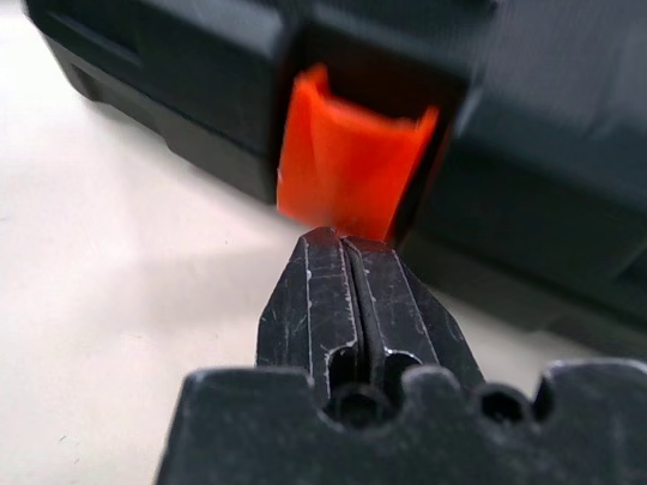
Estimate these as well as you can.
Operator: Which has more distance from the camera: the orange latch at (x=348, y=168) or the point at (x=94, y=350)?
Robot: the point at (x=94, y=350)
